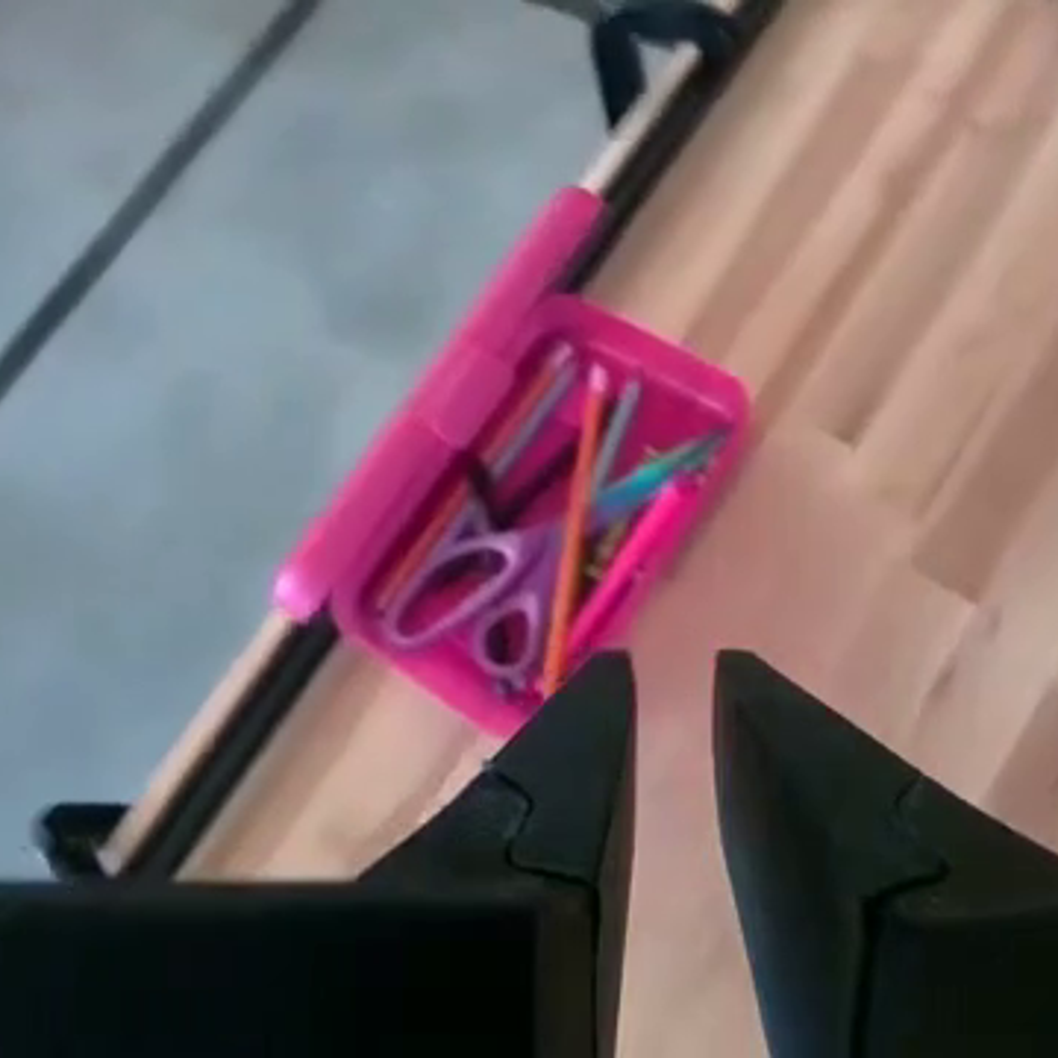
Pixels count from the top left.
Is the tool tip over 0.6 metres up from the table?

nope

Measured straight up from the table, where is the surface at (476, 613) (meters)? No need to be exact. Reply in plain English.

It's 0.02 metres up.

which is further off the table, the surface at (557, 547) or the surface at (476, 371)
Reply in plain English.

It's the surface at (476, 371).

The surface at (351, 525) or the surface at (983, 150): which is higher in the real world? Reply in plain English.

The surface at (351, 525) is higher.

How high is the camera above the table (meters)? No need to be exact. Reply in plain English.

It's 0.48 metres up.

